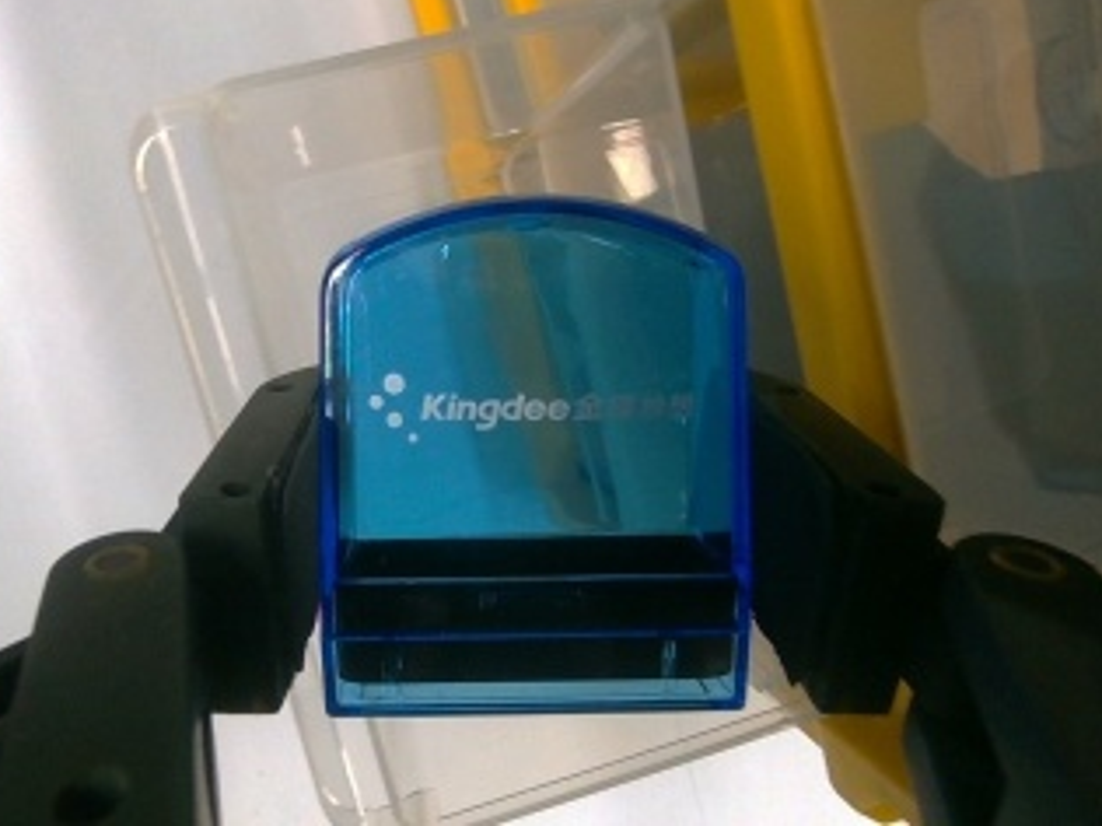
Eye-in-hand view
1. 0.9 inches of clearance, enough for the translucent blue holder?
no
2. Estimate the distance between the camera and the translucent blue holder.
3.4 inches
